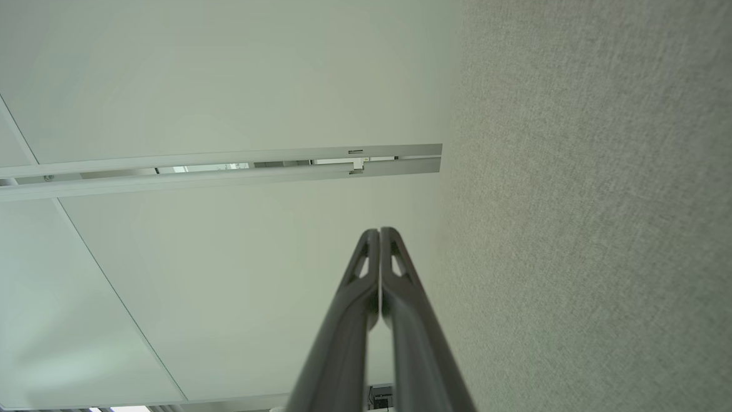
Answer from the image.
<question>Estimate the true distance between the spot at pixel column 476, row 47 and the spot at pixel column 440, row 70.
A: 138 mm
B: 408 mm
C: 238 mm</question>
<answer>B</answer>
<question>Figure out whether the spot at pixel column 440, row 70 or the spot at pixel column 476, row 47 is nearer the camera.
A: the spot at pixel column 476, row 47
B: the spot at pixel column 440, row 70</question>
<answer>A</answer>
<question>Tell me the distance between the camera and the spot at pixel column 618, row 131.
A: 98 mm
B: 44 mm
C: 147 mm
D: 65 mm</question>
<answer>C</answer>
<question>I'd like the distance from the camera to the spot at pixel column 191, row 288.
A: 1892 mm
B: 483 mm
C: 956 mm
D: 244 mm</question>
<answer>C</answer>
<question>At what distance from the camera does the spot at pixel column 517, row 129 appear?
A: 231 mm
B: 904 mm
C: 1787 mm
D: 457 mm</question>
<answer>A</answer>
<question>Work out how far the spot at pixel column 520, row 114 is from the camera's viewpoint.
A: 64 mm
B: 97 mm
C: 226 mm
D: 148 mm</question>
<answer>C</answer>
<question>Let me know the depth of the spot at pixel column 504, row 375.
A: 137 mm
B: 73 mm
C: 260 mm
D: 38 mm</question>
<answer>C</answer>
